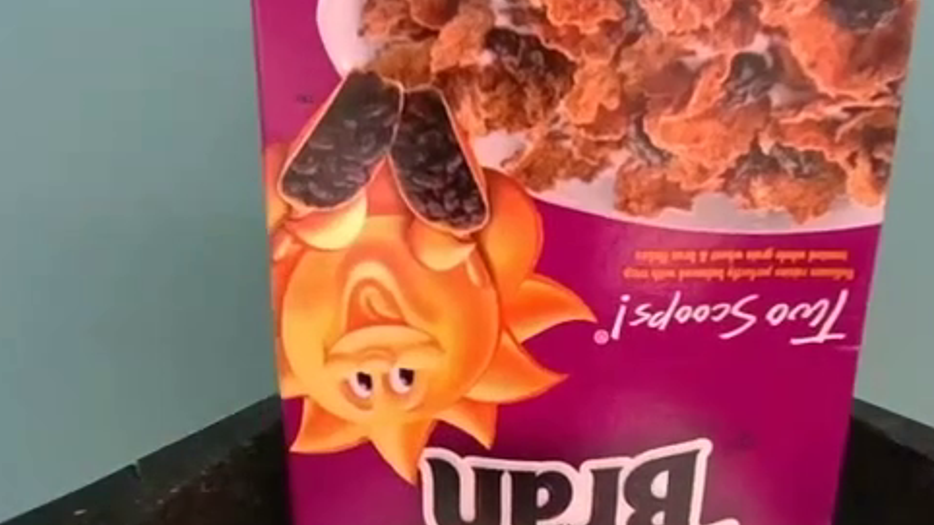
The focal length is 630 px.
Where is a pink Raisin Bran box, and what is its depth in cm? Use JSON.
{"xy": [580, 142], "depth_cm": 6.6}
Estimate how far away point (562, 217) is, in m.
0.068
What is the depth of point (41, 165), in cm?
10.9
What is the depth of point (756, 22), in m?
0.064
